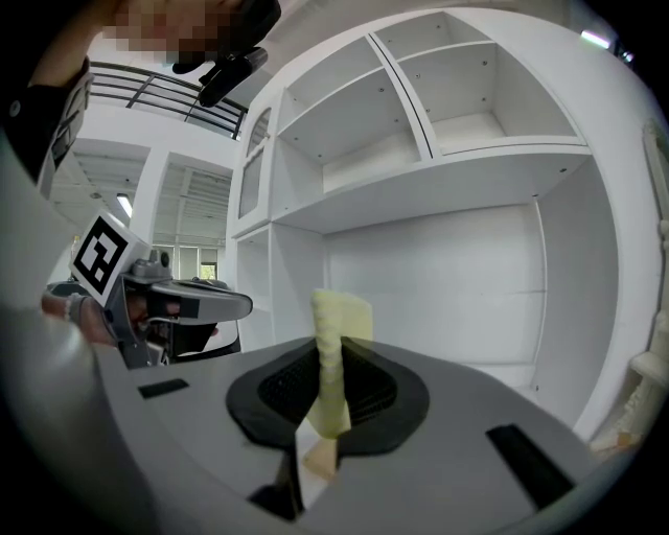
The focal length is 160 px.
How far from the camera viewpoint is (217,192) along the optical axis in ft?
7.971

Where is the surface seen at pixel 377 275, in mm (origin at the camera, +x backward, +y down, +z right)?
(-514, 42, 146)

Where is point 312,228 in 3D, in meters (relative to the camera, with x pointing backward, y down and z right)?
(-0.523, -0.117, -0.075)

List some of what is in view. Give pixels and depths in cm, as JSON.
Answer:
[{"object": "cloth", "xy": [335, 362], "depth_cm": 8.8}]

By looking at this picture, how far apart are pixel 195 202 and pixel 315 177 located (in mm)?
3505

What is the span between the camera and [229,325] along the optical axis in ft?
2.790

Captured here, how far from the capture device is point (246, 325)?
1.921 ft

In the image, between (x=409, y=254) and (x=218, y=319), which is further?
(x=409, y=254)

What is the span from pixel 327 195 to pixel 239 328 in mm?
613

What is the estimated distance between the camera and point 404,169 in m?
0.213

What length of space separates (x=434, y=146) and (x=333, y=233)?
1.545ft

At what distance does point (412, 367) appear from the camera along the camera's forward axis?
0.198 feet

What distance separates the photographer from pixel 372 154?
50.1cm

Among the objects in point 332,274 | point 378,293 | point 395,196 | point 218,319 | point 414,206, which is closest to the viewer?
point 218,319

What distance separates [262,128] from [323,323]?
0.774 metres

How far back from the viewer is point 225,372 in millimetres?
49

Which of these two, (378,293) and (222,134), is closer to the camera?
(378,293)

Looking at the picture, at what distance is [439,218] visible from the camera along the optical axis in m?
0.399
